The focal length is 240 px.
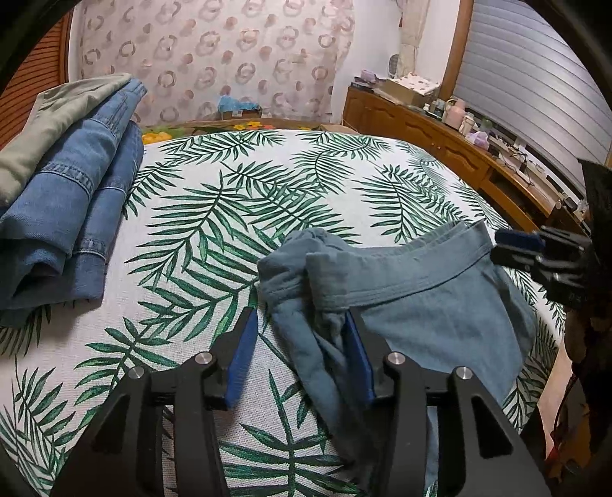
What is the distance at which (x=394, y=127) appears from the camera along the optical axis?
143.1cm

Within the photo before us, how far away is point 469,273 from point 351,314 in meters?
0.126

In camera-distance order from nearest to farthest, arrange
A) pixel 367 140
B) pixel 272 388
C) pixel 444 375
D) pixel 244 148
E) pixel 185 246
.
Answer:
pixel 444 375 < pixel 272 388 < pixel 185 246 < pixel 244 148 < pixel 367 140

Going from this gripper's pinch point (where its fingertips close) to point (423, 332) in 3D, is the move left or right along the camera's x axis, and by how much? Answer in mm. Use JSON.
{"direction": "right", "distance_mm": 70}

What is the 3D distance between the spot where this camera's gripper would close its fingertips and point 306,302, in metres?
0.015

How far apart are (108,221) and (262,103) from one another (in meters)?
1.862

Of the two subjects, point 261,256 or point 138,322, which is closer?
point 138,322

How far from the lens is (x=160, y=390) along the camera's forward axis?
61 millimetres

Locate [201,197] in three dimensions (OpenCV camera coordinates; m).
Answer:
(-0.088, -0.054, 0.192)

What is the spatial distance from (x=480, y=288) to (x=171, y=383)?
21.0cm

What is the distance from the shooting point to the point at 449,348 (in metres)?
0.114

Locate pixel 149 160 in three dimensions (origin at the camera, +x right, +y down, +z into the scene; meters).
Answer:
(-0.187, -0.120, 0.230)

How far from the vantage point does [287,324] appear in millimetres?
117

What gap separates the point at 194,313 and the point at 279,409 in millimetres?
69

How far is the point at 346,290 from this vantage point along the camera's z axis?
4.50 inches

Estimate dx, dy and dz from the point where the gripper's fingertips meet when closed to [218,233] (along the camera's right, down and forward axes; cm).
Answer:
(-6.0, -5.3, 3.6)

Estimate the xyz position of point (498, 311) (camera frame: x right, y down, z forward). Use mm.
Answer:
(160, 43, 138)

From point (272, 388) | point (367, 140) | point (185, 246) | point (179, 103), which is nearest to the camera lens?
point (272, 388)

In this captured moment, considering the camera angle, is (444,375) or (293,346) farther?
(293,346)

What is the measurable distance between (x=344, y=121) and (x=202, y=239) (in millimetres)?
2170

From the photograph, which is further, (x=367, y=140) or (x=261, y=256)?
(x=367, y=140)

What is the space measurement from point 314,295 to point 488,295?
0.151 meters

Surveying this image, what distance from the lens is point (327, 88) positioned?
5.285ft

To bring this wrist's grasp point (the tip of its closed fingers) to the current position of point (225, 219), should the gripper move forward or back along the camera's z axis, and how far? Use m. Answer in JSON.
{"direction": "forward", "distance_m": 0.047}

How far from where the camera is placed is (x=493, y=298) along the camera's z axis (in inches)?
5.77

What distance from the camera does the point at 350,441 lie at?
0.271ft

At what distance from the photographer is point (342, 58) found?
144.4cm
